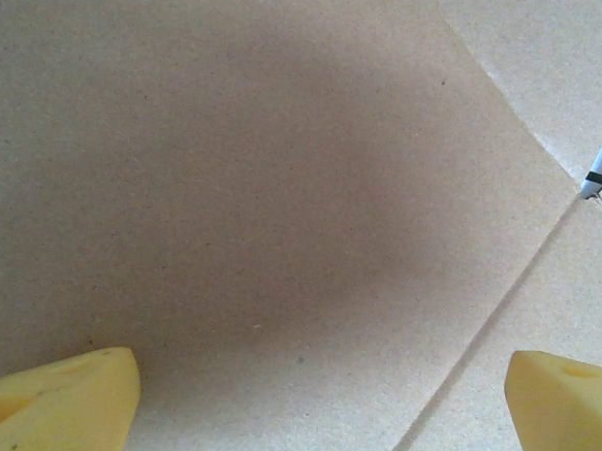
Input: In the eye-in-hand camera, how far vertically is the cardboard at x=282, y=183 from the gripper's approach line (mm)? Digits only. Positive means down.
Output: -31
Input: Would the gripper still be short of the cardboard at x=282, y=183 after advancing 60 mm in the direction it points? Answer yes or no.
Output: No.
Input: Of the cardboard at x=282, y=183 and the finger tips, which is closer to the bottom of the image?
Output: The finger tips.
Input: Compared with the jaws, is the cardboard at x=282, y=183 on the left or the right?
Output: left
